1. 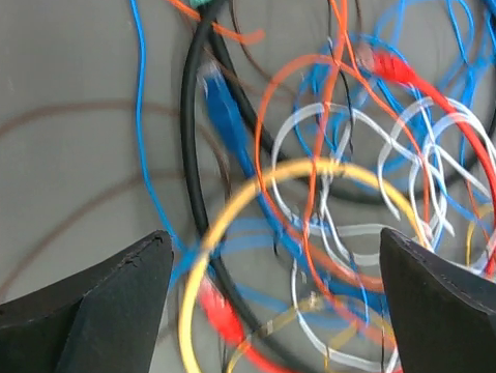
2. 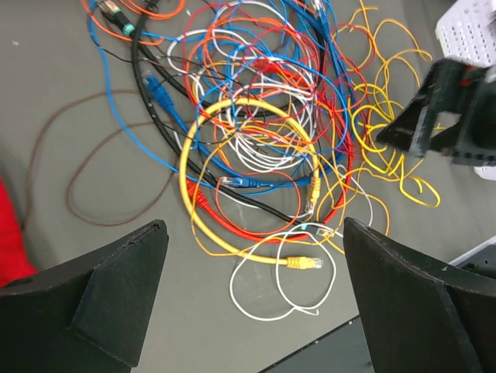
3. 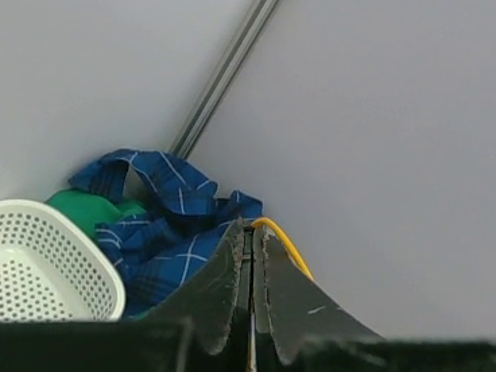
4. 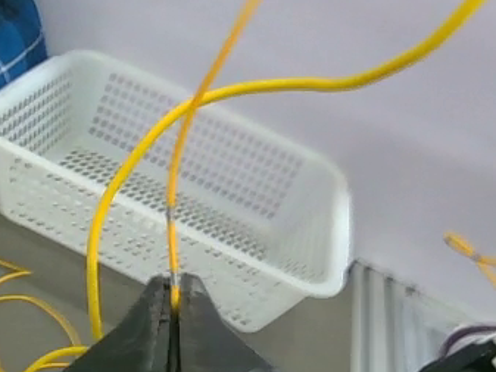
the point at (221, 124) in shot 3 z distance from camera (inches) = 37
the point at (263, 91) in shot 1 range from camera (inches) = 9
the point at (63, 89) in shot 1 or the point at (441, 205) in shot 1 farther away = point at (441, 205) in shot 1
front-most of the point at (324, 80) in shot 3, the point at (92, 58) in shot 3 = point at (92, 58) in shot 3
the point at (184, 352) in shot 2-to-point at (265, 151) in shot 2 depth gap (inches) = 2
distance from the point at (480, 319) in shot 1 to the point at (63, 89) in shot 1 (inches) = 7
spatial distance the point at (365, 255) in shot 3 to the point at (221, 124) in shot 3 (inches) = 13
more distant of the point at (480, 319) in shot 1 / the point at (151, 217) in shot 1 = point at (151, 217) in shot 1
